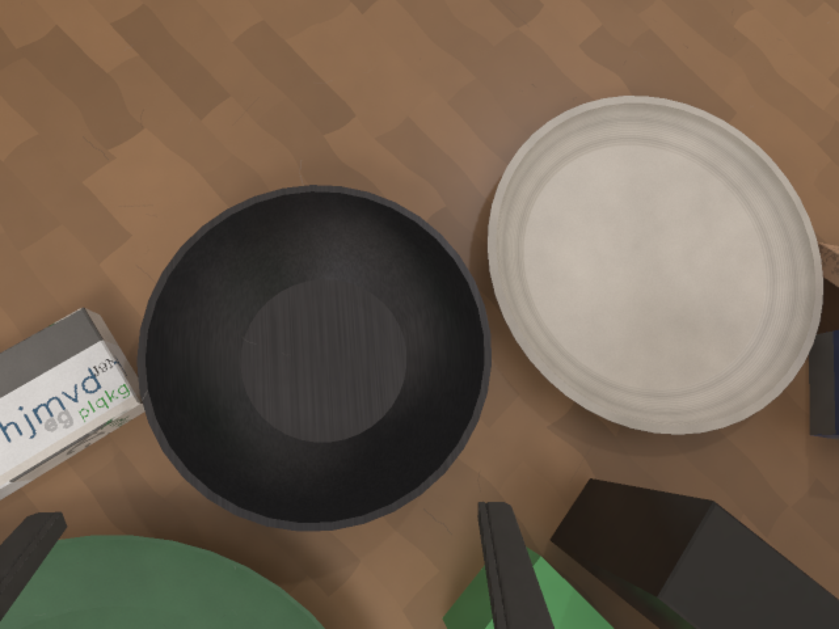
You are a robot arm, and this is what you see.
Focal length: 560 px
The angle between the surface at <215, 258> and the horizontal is 57°.
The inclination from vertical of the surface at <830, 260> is 1°.
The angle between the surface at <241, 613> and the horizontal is 26°.
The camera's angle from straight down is 14°.
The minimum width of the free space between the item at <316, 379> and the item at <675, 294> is 2 cm.
